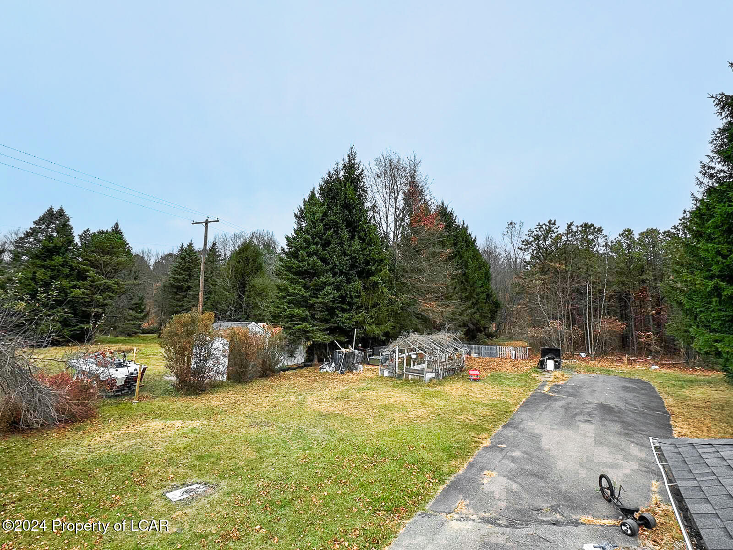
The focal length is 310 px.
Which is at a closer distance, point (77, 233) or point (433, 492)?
point (433, 492)

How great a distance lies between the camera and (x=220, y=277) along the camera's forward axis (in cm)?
3281

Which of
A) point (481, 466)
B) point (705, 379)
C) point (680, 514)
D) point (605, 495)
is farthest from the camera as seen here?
point (705, 379)

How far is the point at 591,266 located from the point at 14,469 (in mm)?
29669

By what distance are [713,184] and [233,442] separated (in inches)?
690

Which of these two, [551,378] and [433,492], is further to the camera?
[551,378]

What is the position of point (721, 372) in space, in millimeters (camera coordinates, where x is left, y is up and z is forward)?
(-19713, -5427, 17203)

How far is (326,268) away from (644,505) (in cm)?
1545

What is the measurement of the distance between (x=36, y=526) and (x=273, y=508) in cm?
339

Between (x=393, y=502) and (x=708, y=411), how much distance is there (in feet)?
39.7

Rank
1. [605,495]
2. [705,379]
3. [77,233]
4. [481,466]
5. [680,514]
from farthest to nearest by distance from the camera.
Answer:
[77,233]
[705,379]
[481,466]
[605,495]
[680,514]

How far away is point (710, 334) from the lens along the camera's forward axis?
788 cm

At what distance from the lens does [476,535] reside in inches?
184

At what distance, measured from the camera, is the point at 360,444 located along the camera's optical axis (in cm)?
764

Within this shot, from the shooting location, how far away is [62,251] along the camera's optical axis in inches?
1014

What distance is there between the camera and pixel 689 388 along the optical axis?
13633 mm

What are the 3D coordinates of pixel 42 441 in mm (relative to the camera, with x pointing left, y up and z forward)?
(7971, -4084, 7625)

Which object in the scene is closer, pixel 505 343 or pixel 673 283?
pixel 673 283

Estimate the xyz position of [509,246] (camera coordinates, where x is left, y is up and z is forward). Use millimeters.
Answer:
(-18585, 3717, 40250)

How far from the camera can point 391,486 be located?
587cm

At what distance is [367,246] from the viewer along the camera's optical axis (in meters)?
19.9

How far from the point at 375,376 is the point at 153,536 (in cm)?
1203

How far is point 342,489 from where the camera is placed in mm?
5727
